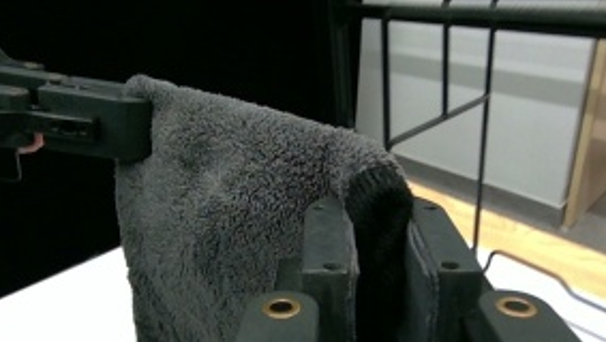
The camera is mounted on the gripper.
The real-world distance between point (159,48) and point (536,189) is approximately 49.0 inches.
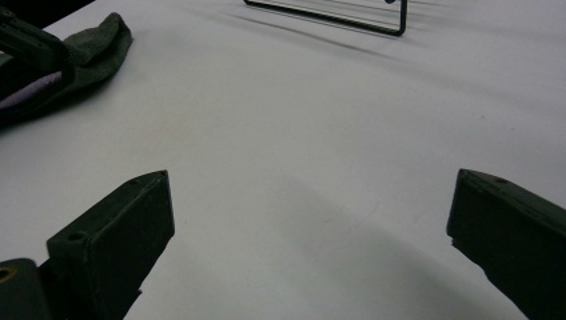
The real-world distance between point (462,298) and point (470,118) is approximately 3.9 inches.
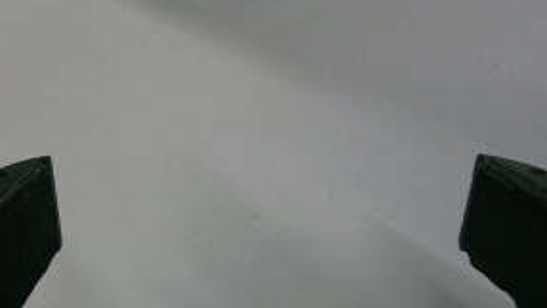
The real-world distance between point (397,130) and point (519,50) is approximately 2.3 inches.
